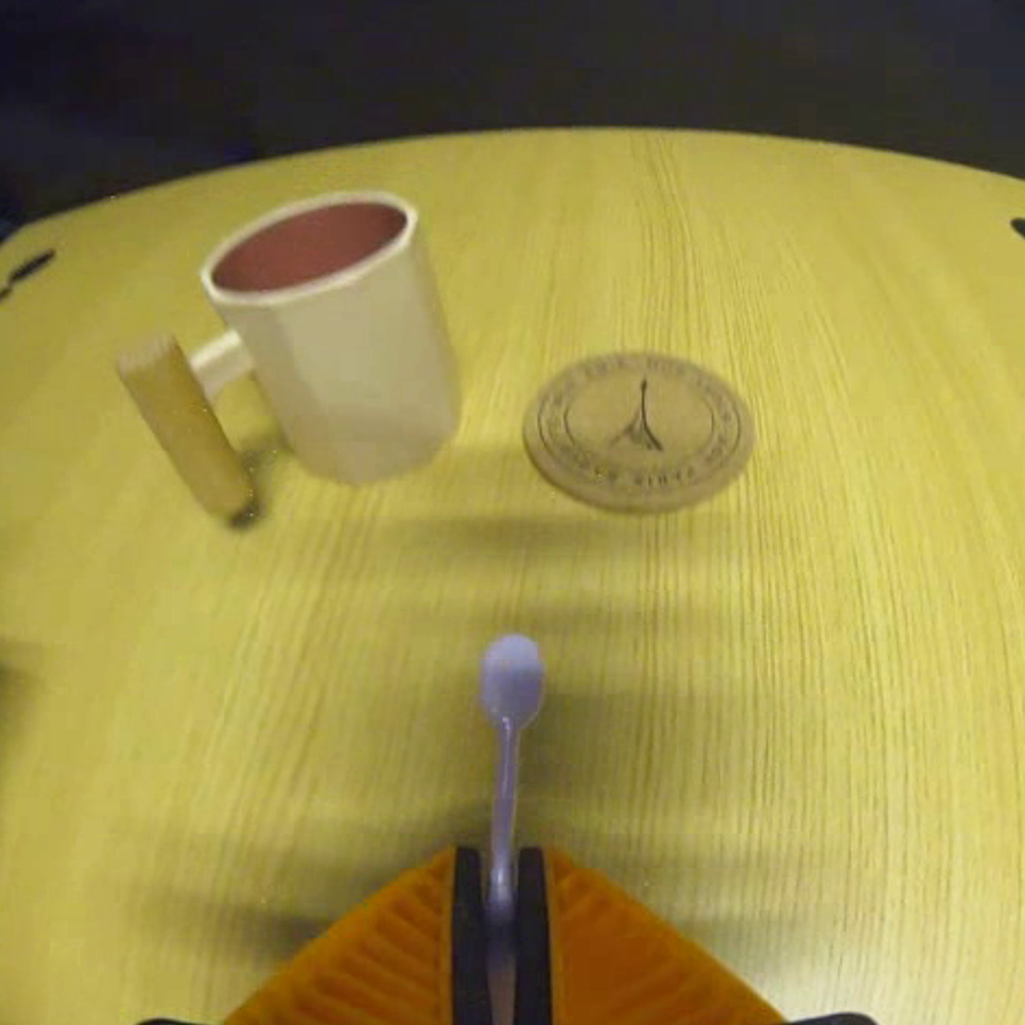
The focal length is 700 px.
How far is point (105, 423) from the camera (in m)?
0.329
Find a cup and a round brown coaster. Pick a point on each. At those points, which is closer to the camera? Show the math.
Cup: at (355, 338), depth ≈ 20.7 cm
Round brown coaster: at (636, 425), depth ≈ 26.1 cm
Compare the depths: 20.7 < 26.1
Answer: cup
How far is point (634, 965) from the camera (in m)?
0.090
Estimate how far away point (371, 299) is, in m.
0.198
